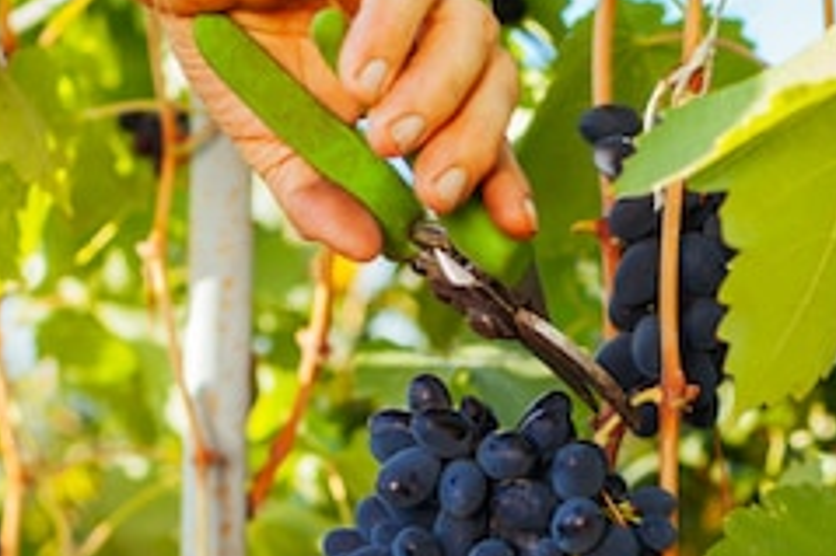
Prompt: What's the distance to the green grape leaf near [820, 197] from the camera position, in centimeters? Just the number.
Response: 101.8

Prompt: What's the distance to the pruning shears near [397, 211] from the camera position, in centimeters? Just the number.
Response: 108.6

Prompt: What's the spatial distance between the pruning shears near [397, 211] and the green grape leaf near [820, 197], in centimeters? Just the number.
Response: 15.1

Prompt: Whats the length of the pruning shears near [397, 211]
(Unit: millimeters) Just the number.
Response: 196

